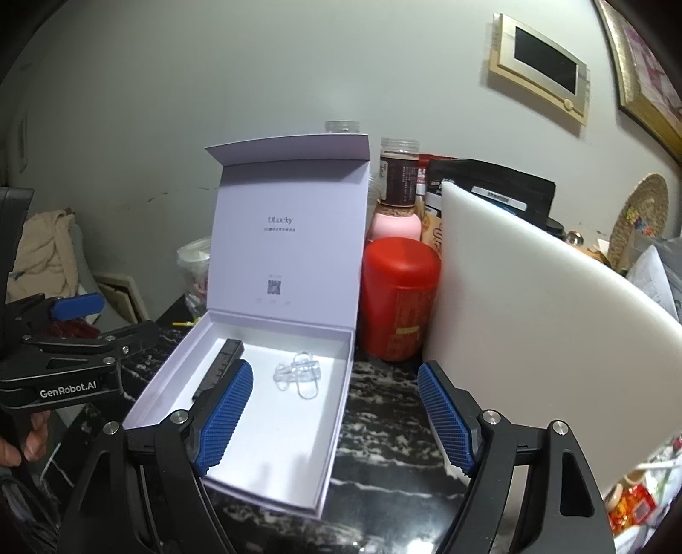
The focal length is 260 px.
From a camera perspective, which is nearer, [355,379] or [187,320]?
[355,379]

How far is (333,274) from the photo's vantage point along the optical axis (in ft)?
1.073

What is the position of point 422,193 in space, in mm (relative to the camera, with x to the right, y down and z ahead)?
(140, -160, 393)

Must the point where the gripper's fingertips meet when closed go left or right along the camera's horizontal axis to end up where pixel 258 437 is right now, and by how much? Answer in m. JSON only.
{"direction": "left", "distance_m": 0.089}

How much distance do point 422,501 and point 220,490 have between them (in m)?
0.207

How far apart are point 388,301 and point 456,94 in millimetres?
387

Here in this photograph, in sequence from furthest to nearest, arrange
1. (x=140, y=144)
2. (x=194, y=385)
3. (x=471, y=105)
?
(x=140, y=144) → (x=471, y=105) → (x=194, y=385)

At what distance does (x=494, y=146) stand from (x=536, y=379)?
1.383ft

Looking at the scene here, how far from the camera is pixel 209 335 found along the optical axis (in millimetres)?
362

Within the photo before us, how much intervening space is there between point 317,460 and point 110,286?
1071mm

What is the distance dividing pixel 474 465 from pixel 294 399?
0.274 m

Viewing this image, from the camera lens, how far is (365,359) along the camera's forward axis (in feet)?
1.197

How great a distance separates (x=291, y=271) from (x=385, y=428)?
0.226 metres

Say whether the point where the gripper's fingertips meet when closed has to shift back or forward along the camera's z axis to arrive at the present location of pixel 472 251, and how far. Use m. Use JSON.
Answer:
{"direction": "forward", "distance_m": 0.068}

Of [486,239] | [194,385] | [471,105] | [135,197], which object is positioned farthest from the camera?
[135,197]

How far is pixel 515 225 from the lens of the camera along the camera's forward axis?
5.48 inches

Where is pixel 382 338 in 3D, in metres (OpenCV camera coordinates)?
(0.060, 0.061, 0.333)

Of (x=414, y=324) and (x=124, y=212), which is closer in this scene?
(x=414, y=324)

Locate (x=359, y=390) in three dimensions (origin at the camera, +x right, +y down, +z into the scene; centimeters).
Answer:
(3.0, 12.7, 31.9)

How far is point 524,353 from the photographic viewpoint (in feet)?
0.466

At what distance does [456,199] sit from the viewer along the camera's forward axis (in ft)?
0.715

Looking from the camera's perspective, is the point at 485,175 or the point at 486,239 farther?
the point at 485,175

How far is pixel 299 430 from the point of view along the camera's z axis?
26.6 centimetres

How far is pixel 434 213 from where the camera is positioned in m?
0.353

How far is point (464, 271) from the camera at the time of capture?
0.213 metres

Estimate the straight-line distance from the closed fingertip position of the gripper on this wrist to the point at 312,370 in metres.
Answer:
0.225

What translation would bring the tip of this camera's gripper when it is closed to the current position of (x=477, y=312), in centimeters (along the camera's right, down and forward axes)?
(11.5, -1.9, 6.5)
